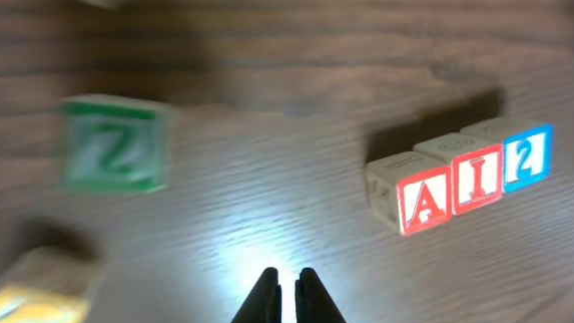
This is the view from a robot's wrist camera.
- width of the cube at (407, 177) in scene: 39 mm.
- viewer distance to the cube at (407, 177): 148 mm.
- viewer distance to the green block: 108 mm.
